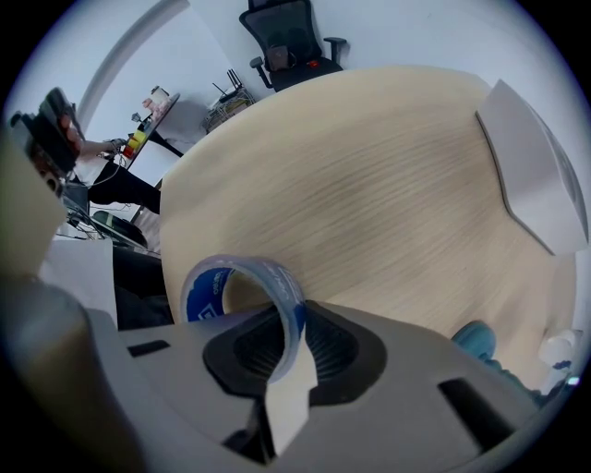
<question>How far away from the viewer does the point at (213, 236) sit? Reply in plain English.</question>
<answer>The estimated depth of the point at (213, 236) from the camera is 145 mm.</answer>
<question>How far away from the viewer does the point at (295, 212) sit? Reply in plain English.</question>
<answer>The estimated depth of the point at (295, 212) from the camera is 125 mm.</answer>
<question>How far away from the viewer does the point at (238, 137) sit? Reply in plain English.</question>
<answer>The estimated depth of the point at (238, 137) from the camera is 169 mm.</answer>
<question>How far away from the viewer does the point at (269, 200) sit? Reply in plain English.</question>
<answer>The estimated depth of the point at (269, 200) from the camera is 135 mm.</answer>
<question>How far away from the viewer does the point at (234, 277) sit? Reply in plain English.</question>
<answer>The estimated depth of the point at (234, 277) from the camera is 127 mm.</answer>
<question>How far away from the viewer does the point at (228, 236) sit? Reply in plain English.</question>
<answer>The estimated depth of the point at (228, 236) from the camera is 140 mm.</answer>
